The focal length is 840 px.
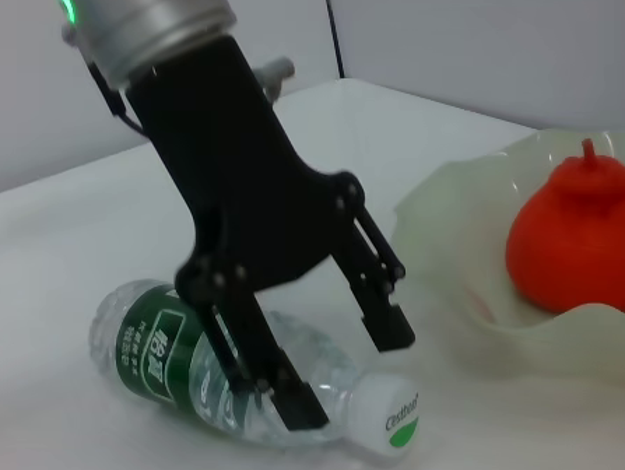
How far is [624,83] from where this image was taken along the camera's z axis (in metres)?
0.608

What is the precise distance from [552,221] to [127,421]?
0.798ft

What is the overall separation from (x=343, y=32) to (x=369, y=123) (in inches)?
7.21

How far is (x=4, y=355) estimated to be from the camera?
1.754 ft

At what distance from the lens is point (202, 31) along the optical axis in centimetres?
30.0

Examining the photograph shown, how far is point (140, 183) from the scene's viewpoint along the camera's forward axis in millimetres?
782

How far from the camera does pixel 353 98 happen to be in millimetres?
890

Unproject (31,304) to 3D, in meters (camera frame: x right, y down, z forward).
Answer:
(-0.198, 0.049, 0.595)

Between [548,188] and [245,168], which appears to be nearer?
[245,168]

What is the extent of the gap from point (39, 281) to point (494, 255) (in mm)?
336

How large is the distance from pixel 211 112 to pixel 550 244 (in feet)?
0.695

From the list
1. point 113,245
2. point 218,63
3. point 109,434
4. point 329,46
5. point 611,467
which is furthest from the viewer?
point 329,46

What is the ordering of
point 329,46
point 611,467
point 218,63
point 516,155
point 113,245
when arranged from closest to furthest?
point 218,63
point 611,467
point 516,155
point 113,245
point 329,46

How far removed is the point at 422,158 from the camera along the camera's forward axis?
69.5 centimetres

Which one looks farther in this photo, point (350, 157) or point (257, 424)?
point (350, 157)

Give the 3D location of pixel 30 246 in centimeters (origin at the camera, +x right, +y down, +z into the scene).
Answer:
(-23.2, 1.0, 69.4)

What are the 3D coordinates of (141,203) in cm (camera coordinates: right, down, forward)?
(-14.8, -2.7, 73.1)

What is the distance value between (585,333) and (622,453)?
0.050 meters

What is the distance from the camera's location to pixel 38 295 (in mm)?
605

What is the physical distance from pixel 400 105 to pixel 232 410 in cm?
51.3

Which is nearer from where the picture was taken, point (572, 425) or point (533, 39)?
point (572, 425)

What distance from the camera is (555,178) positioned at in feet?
1.455

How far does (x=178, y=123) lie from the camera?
300 millimetres
